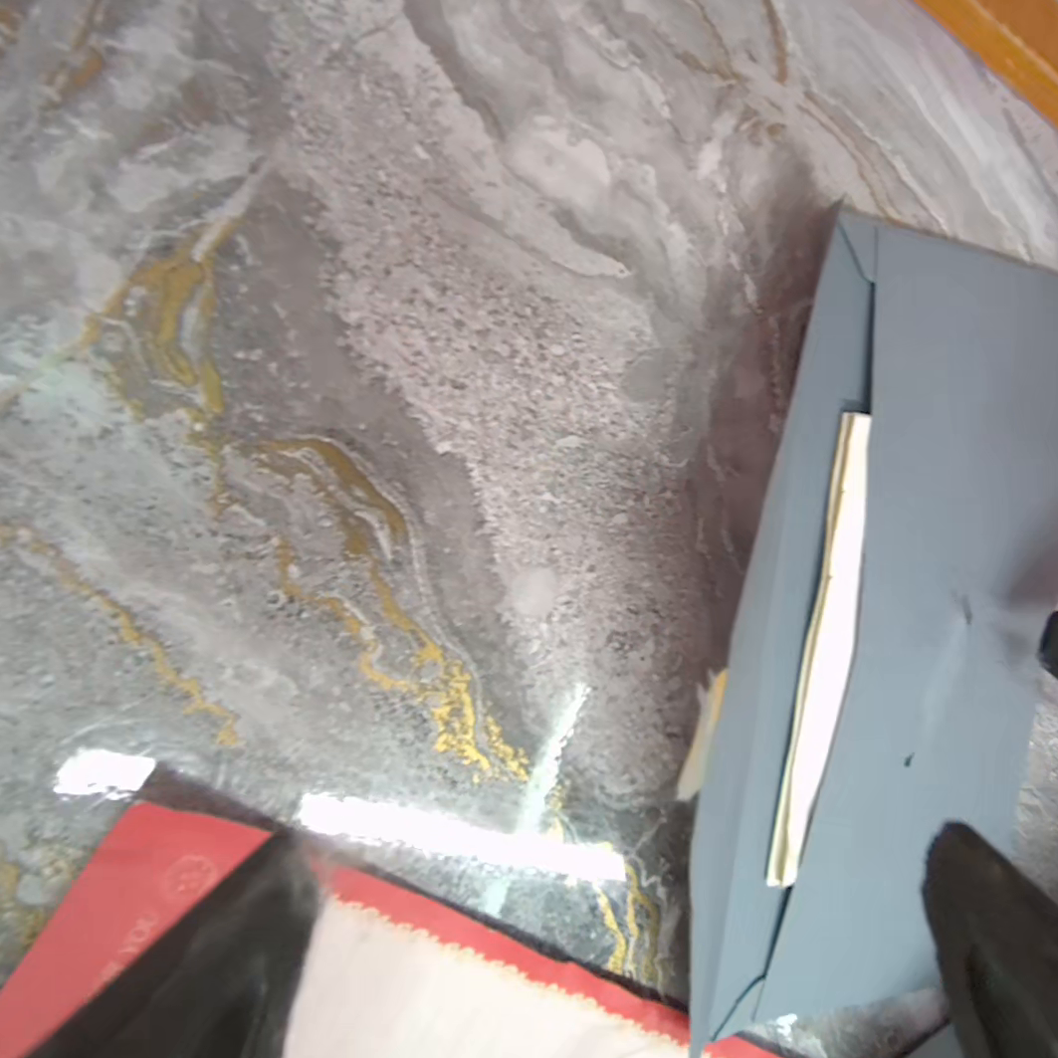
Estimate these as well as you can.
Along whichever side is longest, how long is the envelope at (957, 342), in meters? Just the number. 0.222
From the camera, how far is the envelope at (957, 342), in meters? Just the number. 0.192
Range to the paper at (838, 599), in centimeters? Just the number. 18.7
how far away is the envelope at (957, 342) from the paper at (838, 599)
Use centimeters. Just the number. 7.7
